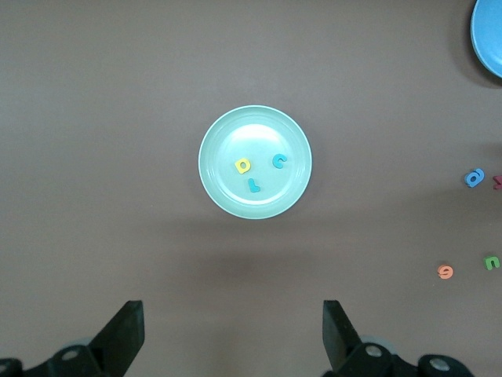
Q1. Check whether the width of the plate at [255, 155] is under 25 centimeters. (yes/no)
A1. Yes

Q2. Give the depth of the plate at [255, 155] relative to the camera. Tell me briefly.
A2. The plate at [255, 155] sits 54.7 centimeters from the camera.

